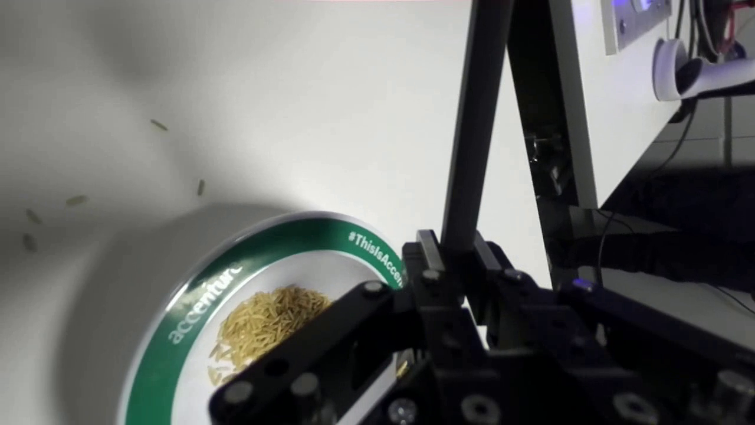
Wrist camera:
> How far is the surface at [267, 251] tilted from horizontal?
Approx. 1 deg
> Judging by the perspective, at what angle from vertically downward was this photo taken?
Approx. 42 deg
